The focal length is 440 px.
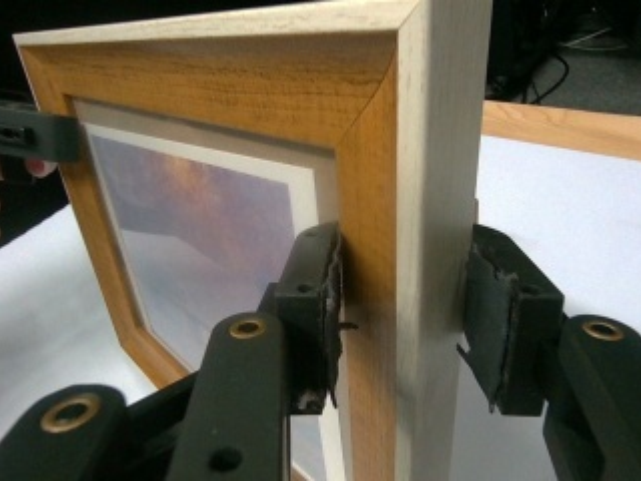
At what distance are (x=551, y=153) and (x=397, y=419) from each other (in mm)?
298

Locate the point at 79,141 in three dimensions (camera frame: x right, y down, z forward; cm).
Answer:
(-12.3, -5.1, 23.3)

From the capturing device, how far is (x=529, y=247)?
0.849ft

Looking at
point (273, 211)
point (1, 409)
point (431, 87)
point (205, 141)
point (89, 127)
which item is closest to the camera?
point (431, 87)

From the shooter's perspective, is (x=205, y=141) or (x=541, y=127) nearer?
(x=205, y=141)

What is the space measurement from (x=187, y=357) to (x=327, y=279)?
18.2 centimetres

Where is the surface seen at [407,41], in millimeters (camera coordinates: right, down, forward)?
(12, -28, 59)

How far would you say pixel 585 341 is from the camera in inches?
2.36

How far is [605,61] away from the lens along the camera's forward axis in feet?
4.963

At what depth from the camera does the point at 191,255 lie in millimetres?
188

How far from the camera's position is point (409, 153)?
64 millimetres

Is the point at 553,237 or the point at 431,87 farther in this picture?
the point at 553,237

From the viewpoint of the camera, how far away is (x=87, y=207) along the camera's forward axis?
0.838 ft

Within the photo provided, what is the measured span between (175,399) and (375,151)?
0.051m

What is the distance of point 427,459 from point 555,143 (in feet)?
1.114

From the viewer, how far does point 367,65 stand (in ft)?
0.236

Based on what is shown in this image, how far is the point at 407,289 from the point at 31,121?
0.220 metres

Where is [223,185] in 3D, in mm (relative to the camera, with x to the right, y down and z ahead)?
(-30, -17, 141)

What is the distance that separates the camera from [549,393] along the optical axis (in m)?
0.066

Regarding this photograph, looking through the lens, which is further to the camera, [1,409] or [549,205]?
[1,409]

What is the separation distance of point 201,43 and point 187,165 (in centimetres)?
6.9

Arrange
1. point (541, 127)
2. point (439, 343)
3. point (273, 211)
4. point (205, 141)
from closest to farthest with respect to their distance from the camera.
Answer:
point (439, 343)
point (273, 211)
point (205, 141)
point (541, 127)

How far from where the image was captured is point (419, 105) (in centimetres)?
6.0
